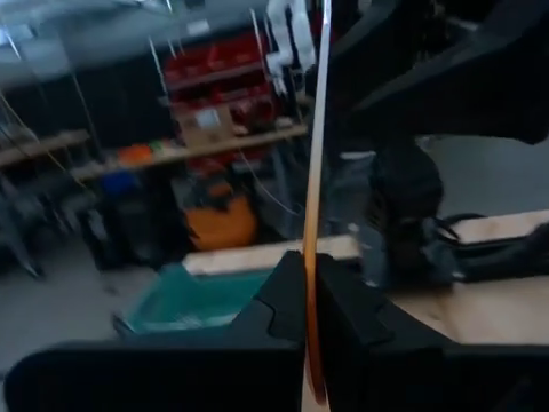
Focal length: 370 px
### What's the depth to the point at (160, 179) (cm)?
304.0 centimetres

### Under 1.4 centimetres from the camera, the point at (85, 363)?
nope

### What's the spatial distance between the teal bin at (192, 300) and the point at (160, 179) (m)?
2.655 metres

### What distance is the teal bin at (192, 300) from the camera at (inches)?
21.1 inches

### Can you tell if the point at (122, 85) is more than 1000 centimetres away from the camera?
nope

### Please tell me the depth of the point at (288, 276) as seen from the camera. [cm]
8.7 centimetres

